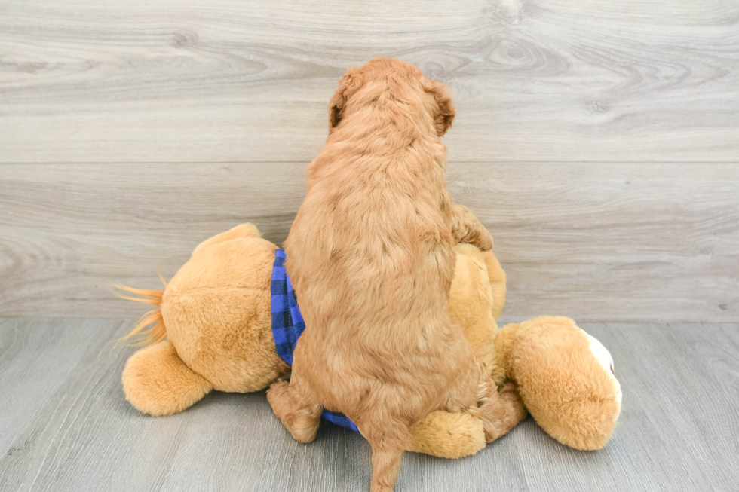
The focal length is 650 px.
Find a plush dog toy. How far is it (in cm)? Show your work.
Position in the image: (248, 352)
Opposite edges: (139, 322), (617, 382)
Size in pixels = sqrt((617 - 139)^2 + (382 - 322)^2) = 482 px
Real size: about 41.9 cm
Distance = focal length * real size / size in pixels = 650 * 41.9 / 482 = 56.5 cm
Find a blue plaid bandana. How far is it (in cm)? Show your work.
Position in the image: (292, 325)
Opposite edges: (274, 252), (336, 424)
Size in pixels = sqrt((336 - 274)^2 + (424 - 252)^2) = 183 px
Real size: about 15.6 cm
Distance = focal length * real size / size in pixels = 650 * 15.6 / 183 = 55.4 cm
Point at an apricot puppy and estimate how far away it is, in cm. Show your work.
Position in the image: (384, 272)
Opposite edges: (378, 58), (387, 489)
Size in pixels = sqrt((387 - 378)^2 + (489 - 58)^2) = 431 px
Real size: about 31.2 cm
Distance = focal length * real size / size in pixels = 650 * 31.2 / 431 = 47.1 cm
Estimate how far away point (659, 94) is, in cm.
61.8
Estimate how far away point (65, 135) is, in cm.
64.4
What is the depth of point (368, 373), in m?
0.468
